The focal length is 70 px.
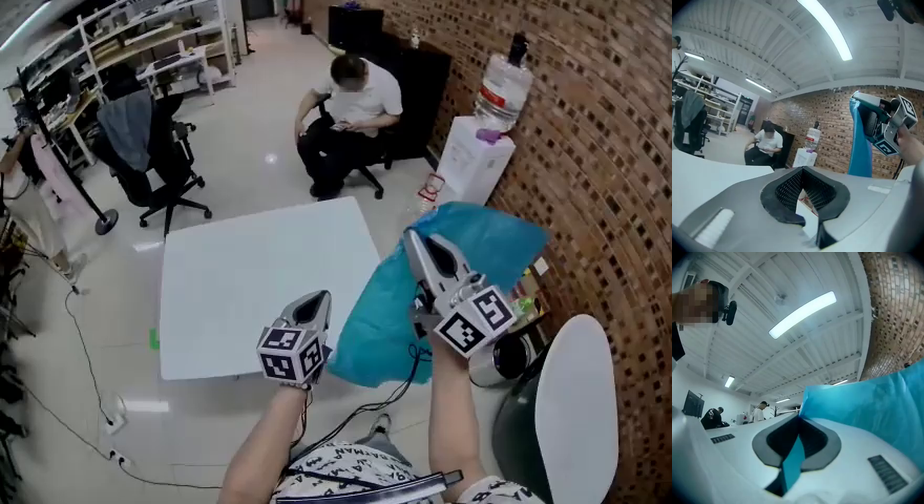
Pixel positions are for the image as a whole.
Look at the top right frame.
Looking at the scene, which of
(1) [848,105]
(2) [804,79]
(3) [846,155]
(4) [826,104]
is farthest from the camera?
(2) [804,79]

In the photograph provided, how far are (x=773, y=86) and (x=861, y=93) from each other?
152.53 inches

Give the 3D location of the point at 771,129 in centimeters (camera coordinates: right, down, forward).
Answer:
(-44.0, 5.4, 123.1)

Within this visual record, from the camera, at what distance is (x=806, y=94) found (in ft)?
7.464

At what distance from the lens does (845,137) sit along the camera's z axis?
3.901 feet

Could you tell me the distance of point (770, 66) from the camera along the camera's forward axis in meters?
1.982

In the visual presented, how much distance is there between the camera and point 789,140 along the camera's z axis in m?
1.976

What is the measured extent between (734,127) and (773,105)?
2.535m

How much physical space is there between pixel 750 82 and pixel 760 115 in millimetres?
2897

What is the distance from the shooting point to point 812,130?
138.8 cm

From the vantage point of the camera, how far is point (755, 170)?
0.482 meters

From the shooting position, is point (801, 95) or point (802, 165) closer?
point (802, 165)

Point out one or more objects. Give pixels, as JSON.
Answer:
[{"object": "bag", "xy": [860, 144]}]

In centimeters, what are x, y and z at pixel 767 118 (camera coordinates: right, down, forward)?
(-165.4, -42.0, 390.9)

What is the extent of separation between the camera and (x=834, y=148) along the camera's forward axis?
1259 millimetres

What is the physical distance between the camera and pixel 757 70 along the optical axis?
7.586 ft

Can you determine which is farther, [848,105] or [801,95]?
[801,95]

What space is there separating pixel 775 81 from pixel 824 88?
214.6cm
